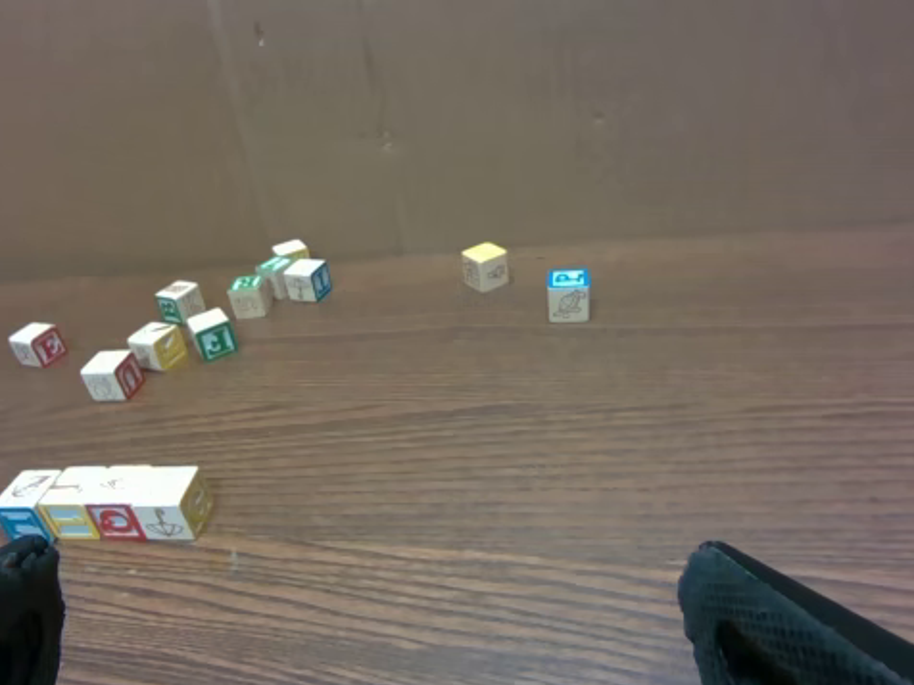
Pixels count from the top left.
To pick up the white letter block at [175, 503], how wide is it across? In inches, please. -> About 1.7 inches.
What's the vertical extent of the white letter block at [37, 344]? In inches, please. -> About 1.2 inches.
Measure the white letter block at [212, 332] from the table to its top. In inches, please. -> About 1.2 inches.
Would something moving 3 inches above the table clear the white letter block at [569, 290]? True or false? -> True.
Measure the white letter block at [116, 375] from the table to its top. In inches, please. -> About 1.2 inches.
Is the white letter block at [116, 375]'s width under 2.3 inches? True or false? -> True.
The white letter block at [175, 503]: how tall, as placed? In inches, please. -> About 1.2 inches.
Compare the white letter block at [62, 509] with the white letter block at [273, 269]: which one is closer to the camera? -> The white letter block at [62, 509].
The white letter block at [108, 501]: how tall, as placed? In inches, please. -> About 1.2 inches.
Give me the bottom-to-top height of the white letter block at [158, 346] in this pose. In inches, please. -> About 1.2 inches.
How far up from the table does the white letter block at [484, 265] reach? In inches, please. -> About 1.3 inches.
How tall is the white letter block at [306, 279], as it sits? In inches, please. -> About 1.3 inches.
